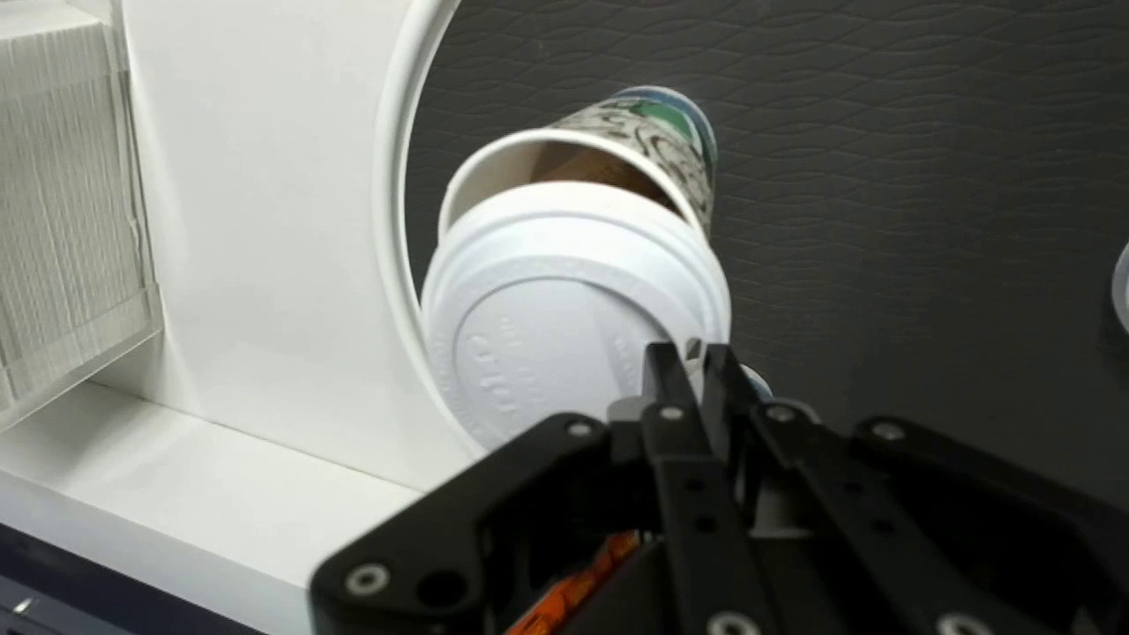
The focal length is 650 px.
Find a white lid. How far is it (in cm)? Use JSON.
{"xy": [574, 274], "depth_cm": 15.8}
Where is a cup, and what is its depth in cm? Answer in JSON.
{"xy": [632, 144], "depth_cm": 19.3}
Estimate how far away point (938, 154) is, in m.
0.253
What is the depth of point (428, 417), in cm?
44.9
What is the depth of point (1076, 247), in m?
0.253
